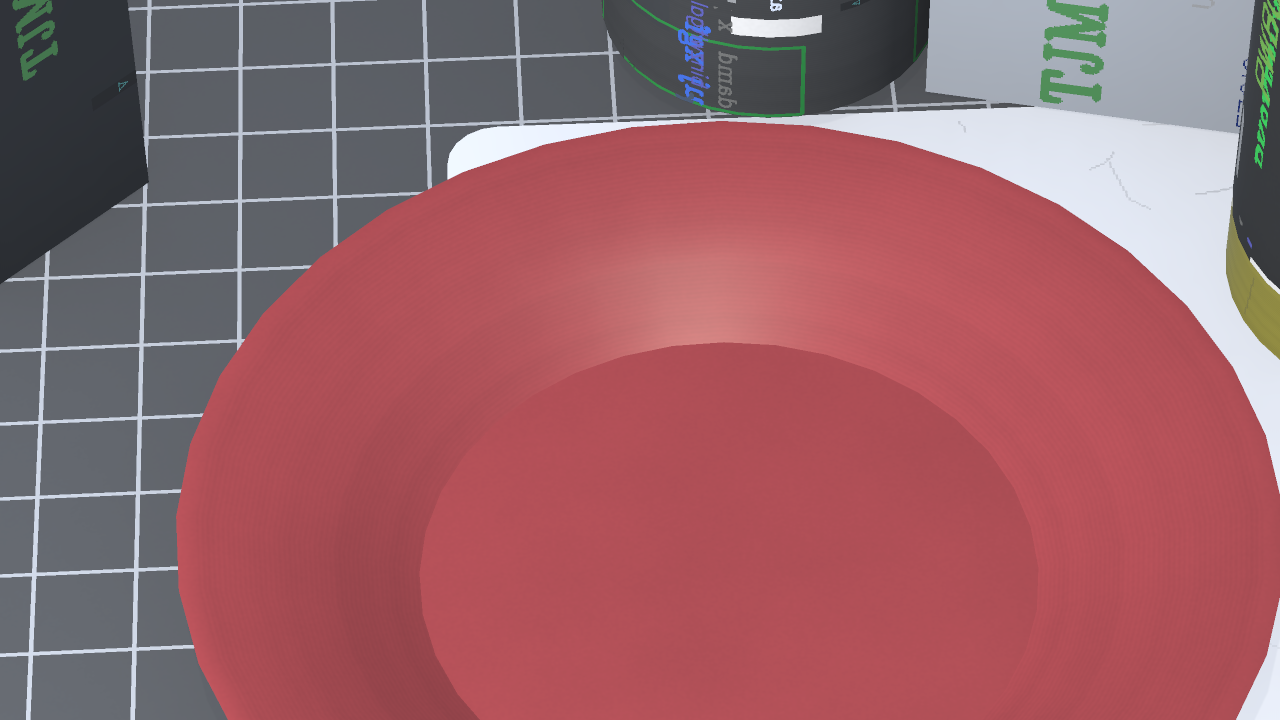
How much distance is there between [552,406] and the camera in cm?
83.4

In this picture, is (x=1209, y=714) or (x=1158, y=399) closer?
(x=1209, y=714)

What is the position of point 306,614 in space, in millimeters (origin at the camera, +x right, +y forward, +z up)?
(-54, 792, -42)

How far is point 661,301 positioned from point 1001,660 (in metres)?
0.095

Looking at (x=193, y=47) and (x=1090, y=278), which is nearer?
(x=1090, y=278)

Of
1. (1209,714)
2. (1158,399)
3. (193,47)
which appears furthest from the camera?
(193,47)

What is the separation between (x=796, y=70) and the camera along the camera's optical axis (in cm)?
86.9

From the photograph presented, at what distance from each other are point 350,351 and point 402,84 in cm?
8.2

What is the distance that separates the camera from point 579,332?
84.2 centimetres

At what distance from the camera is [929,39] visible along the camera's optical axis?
880 millimetres

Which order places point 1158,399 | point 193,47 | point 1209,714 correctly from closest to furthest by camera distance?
point 1209,714 < point 1158,399 < point 193,47

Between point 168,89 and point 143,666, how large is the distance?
13.6 cm

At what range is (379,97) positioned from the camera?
0.892 m

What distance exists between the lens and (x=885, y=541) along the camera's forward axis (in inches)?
32.00

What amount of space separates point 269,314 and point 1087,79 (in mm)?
159

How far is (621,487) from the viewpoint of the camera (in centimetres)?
82.1

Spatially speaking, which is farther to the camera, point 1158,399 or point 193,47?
point 193,47

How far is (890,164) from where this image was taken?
2.797 ft

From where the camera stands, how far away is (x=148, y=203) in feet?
2.867

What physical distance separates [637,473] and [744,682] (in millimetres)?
49

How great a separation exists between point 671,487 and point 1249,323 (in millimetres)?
109

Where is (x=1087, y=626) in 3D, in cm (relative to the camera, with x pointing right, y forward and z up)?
(7.3, 79.5, -4.4)

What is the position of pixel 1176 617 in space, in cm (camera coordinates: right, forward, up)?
(8.7, 78.9, -4.2)
